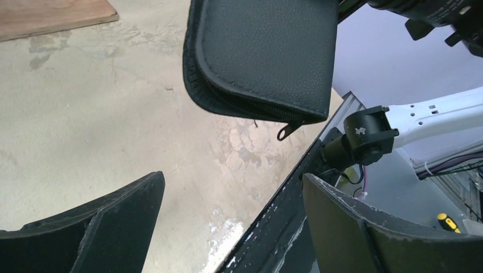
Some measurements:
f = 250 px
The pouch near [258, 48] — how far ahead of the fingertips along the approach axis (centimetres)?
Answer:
5.4 centimetres
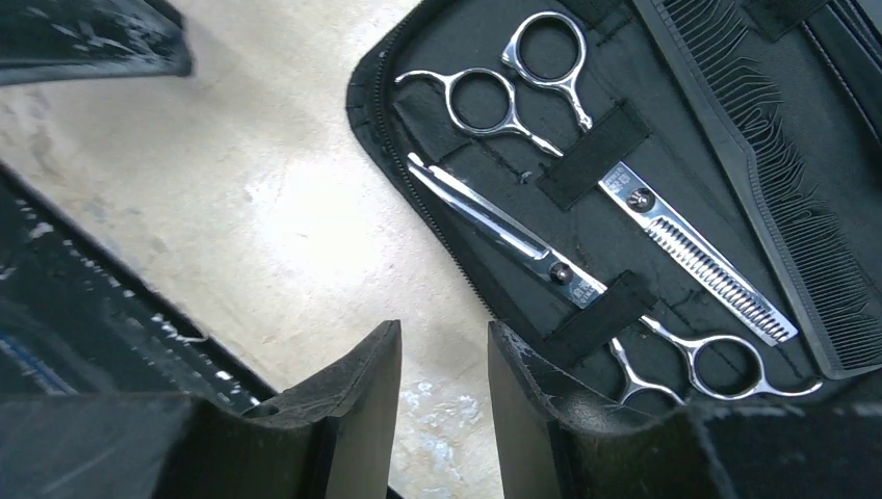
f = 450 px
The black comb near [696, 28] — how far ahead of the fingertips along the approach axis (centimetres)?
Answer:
7.0 centimetres
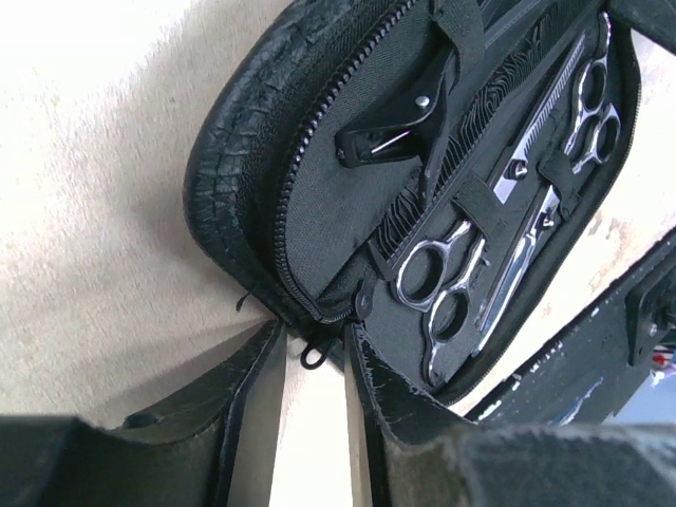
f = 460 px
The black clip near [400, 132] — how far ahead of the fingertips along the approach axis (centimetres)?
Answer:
3.0 centimetres
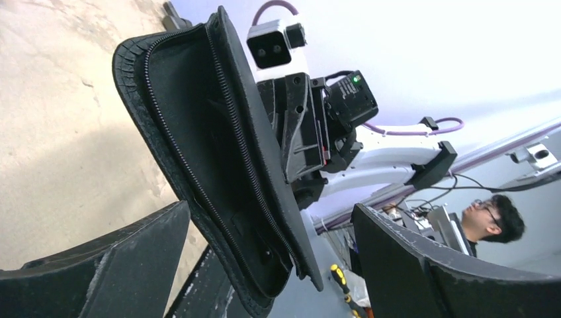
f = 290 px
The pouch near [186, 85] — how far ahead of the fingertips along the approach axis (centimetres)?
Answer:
5.7 centimetres
